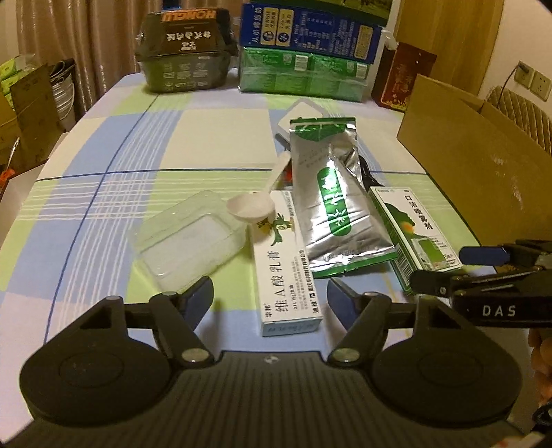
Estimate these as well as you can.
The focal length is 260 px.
(1) Taking 30 cm as the threshold, is the spot at pixel <356, 49> beyond it from the camera?
Solution: yes
(2) So how far is the spot at pixel <430, 221> from the spot at pixel <469, 202>?
Solution: 11.0 cm
(3) Please report the distance between the lens and the spot at pixel <430, 221>.
Solution: 22.0 cm
(4) how far the spot at pixel <356, 49> from the spot at pixel <439, 145>
Solution: 26.5 cm
(5) I'm trying to figure out if the spot at pixel <245, 343> or the spot at pixel <199, 140> is closer to the camera. Which?
Solution: the spot at pixel <245, 343>
(6) How far off is the spot at pixel <128, 217> from whoever took this picture?
Solution: 22.5 cm
(7) Is it the spot at pixel <469, 202> or the spot at pixel <439, 145> that's closer to the camera?
Solution: the spot at pixel <469, 202>
